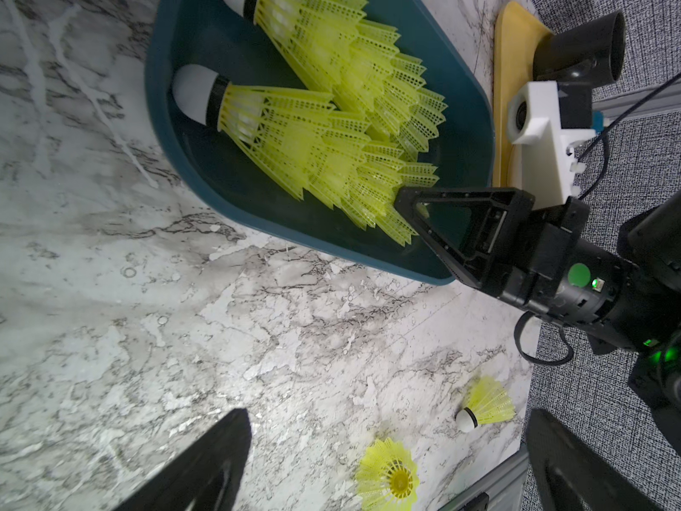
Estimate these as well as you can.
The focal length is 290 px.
Quick one: is the shuttlecock located at column 489, row 407 leftward of the tool tip? Format: JSON
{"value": false}
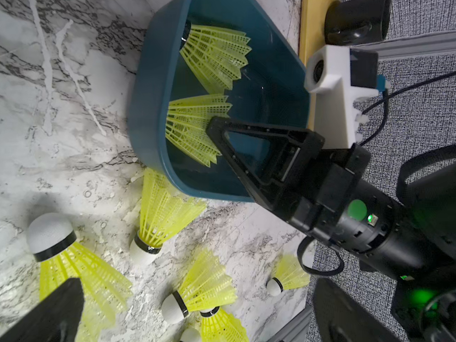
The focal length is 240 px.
Quick one: is the shuttlecock located at column 67, row 260 leftward of the tool tip? Format: JSON
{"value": true}
